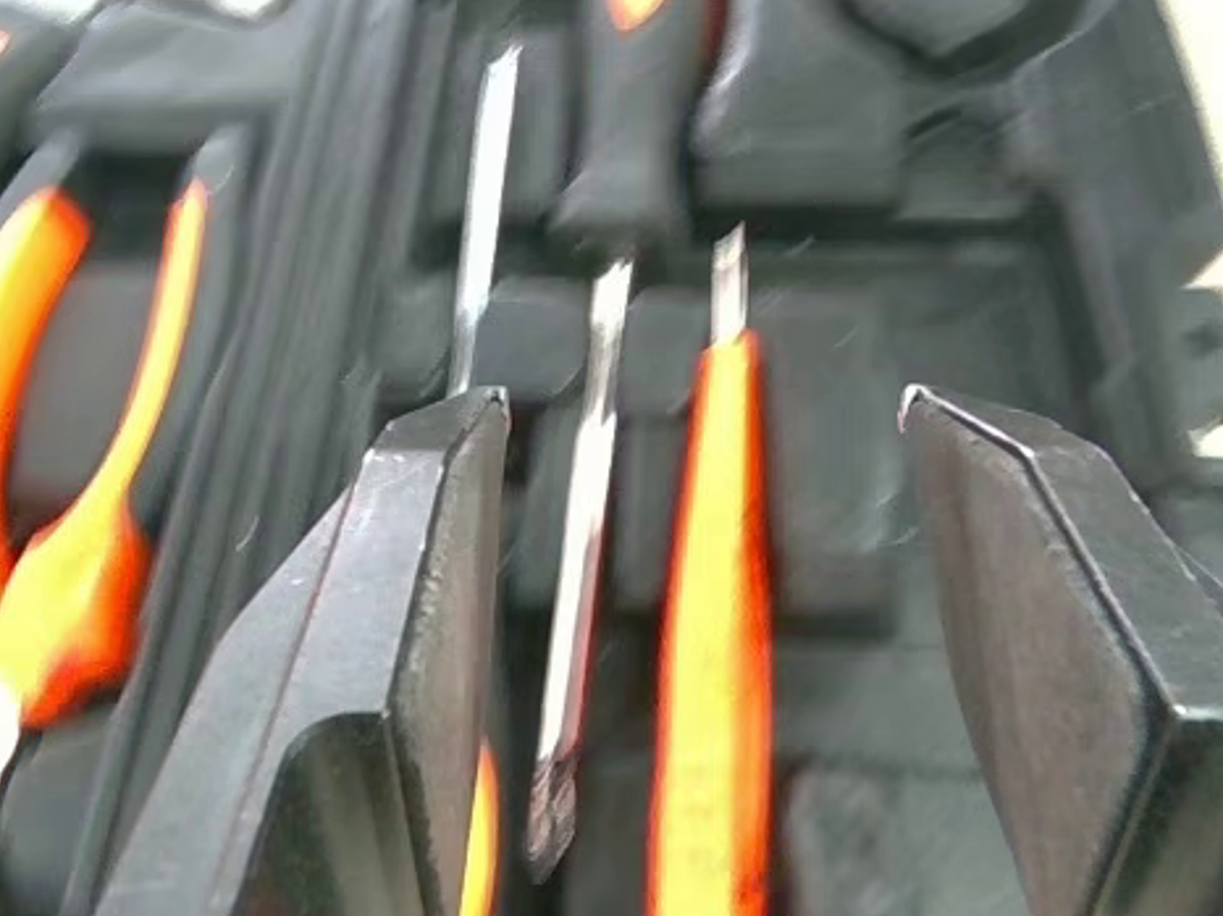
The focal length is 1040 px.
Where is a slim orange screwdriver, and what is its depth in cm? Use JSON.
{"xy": [709, 814], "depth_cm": 13.0}
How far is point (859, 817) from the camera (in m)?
0.134
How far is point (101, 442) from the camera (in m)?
0.166
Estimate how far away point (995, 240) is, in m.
0.183
